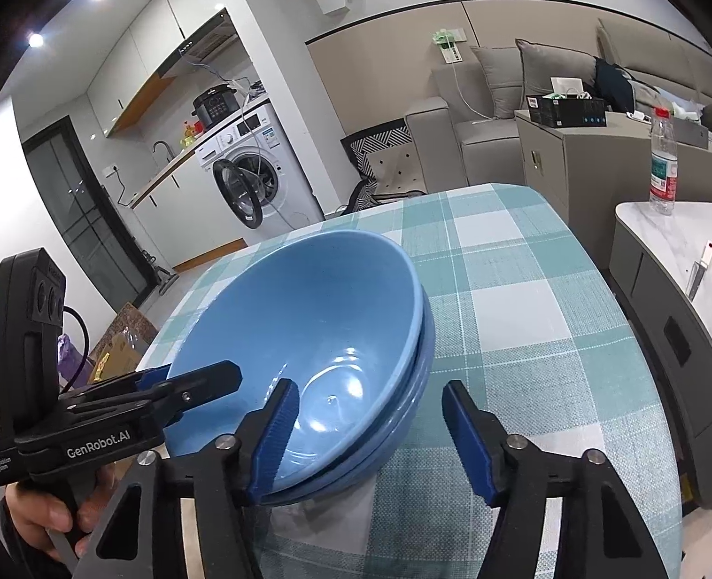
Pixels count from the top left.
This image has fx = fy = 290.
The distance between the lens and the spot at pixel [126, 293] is 200 cm.
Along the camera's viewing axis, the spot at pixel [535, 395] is 16 cm out.
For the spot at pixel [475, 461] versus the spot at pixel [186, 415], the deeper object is the spot at pixel [186, 415].
